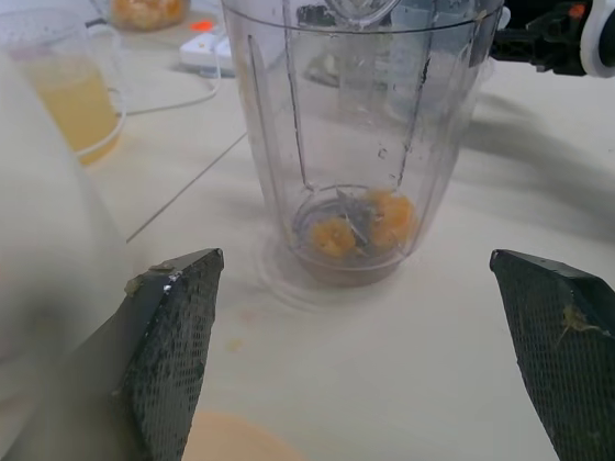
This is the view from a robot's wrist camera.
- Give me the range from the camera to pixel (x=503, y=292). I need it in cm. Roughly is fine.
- approx. 10 cm
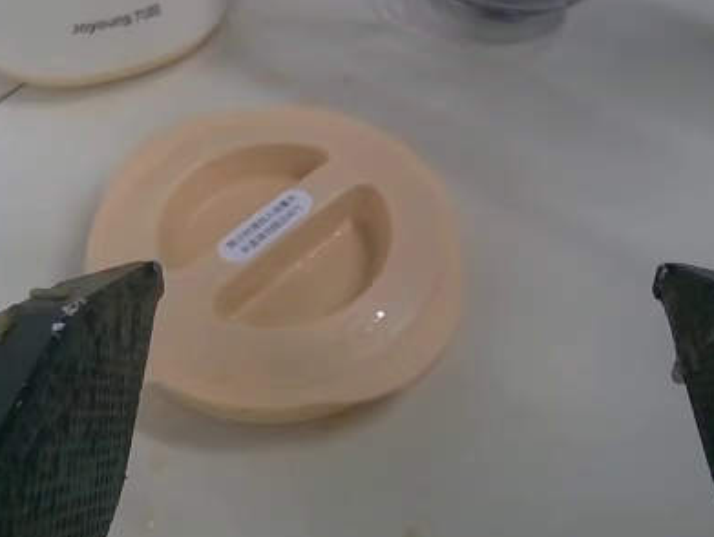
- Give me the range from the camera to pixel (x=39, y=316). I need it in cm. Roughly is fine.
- approx. 7 cm
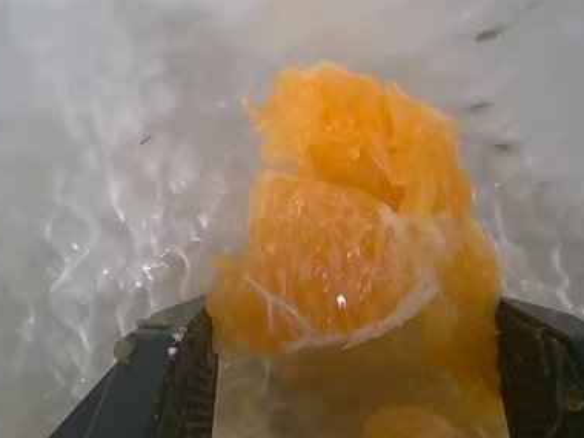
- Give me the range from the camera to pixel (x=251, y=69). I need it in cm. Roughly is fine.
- approx. 12 cm
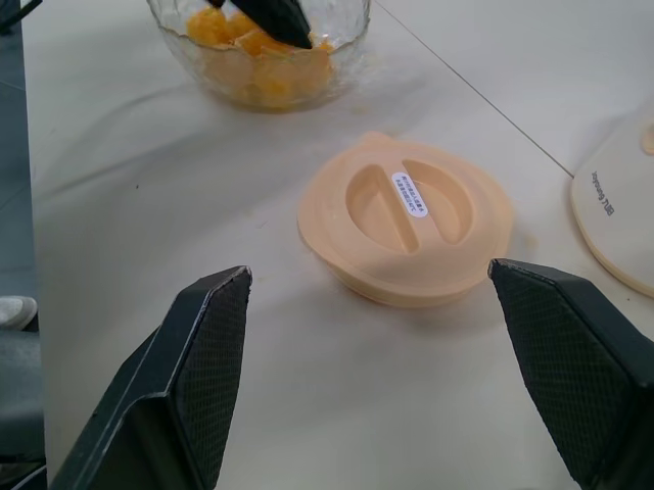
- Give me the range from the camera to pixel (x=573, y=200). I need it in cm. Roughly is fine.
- approx. 29 cm
